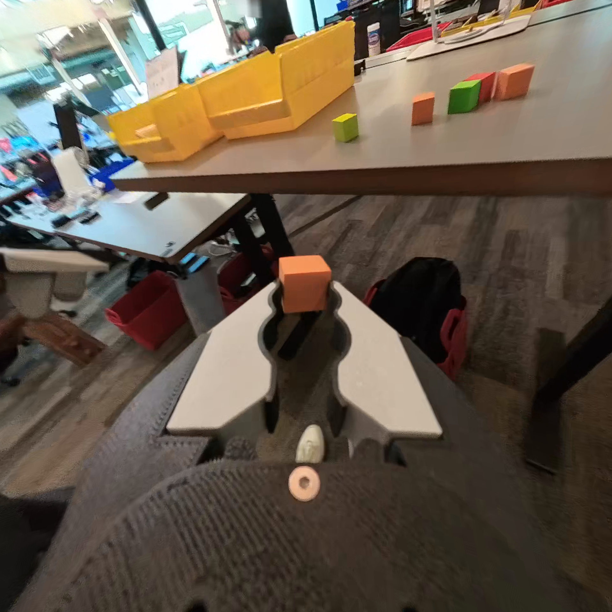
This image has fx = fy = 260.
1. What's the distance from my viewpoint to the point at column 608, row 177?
Around 0.199 meters.
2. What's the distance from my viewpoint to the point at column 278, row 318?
Around 1.519 meters.
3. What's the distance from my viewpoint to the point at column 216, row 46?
Around 4.662 meters.
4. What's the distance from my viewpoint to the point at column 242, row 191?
Around 0.422 meters.
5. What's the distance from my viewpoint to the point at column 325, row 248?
Around 1.887 meters.
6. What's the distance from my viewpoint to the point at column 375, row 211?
Around 2.032 meters.
